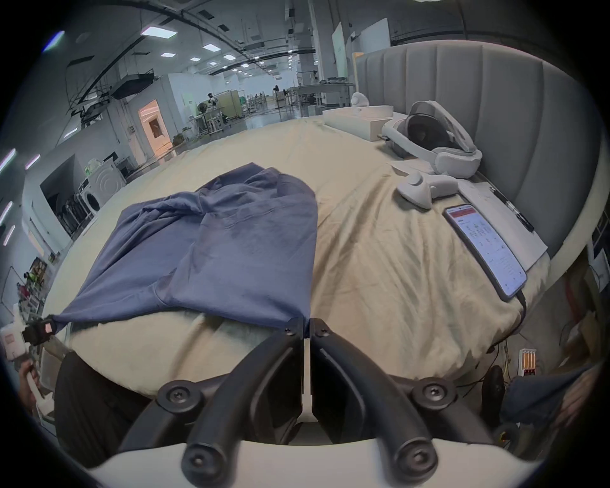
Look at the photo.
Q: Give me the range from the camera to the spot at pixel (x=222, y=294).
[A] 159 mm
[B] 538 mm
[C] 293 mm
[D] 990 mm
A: [A]
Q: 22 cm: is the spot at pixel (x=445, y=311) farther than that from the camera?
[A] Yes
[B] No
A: [B]
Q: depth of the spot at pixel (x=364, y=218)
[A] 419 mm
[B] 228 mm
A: [B]
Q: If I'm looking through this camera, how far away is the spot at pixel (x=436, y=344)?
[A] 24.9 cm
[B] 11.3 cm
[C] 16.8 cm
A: [B]
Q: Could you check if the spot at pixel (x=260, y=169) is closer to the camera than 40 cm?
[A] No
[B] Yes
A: [B]
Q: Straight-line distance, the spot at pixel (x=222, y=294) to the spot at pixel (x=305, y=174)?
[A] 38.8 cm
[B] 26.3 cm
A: [B]
